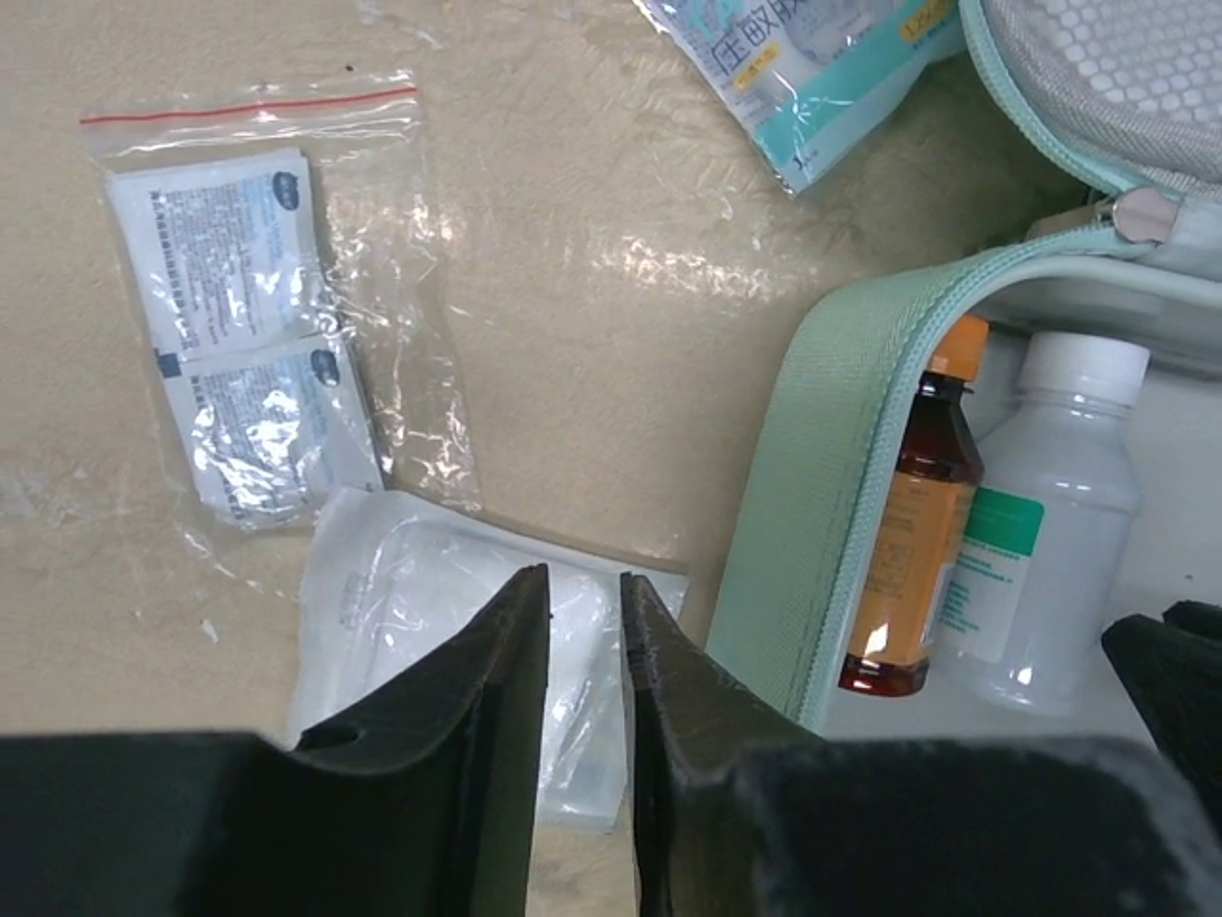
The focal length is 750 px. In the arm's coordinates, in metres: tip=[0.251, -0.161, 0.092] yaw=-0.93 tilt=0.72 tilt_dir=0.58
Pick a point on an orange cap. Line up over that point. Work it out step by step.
Orange cap: at (957, 358)
Going straight down, the gripper lands at: (578, 511)
Gap right in the picture ≈ 0.095 m
Gap up in the picture ≈ 0.047 m
Picture right, in the arm's axes = (cos(yaw), sin(yaw)) = (cos(-0.93), sin(-0.93)) = (0.598, -0.802)
Picture up, in the arm's axes = (-sin(yaw), cos(yaw)) = (0.802, 0.598)
Move = gap right * picture right + gap up * picture up = 0.095 * (0.598, -0.802) + 0.047 * (0.802, 0.598) = (0.095, -0.048) m
New position = tip + move = (0.251, -0.161) + (0.095, -0.048) = (0.346, -0.209) m
Length of the move = sqrt(0.095^2 + (-0.048)^2) = 0.106 m
Lined up to begin with (within 0.02 m)? 0.106 >= 0.02, so no
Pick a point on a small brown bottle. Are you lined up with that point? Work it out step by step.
Small brown bottle: at (940, 469)
Going straight down, the gripper lands at: (578, 511)
Gap right in the picture ≈ 0.088 m
Gap up in the picture ≈ 0.019 m
Picture right, in the arm's axes = (cos(yaw), sin(yaw)) = (cos(-0.93), sin(-0.93)) = (0.598, -0.802)
Picture up, in the arm's axes = (-sin(yaw), cos(yaw)) = (0.802, 0.598)
Move = gap right * picture right + gap up * picture up = 0.088 * (0.598, -0.802) + 0.019 * (0.802, 0.598) = (0.068, -0.059) m
New position = tip + move = (0.251, -0.161) + (0.068, -0.059) = (0.319, -0.220) m
Length of the move = sqrt(0.068^2 + (-0.059)^2) = 0.090 m
Lined up (within 0.02 m)? 0.090 >= 0.02, so no
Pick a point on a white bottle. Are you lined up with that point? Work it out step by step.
White bottle: at (1058, 501)
Going straight down, the gripper lands at: (578, 511)
Gap right in the picture ≈ 0.121 m
Gap up in the picture ≈ 0.011 m
Picture right, in the arm's axes = (cos(yaw), sin(yaw)) = (cos(-0.93), sin(-0.93)) = (0.598, -0.802)
Picture up, in the arm's axes = (-sin(yaw), cos(yaw)) = (0.802, 0.598)
Move = gap right * picture right + gap up * picture up = 0.121 * (0.598, -0.802) + 0.011 * (0.802, 0.598) = (0.081, -0.090) m
New position = tip + move = (0.251, -0.161) + (0.081, -0.090) = (0.332, -0.251) m
Length of the move = sqrt(0.081^2 + (-0.090)^2) = 0.121 m
Lined up (within 0.02 m)? 0.121 >= 0.02, so no
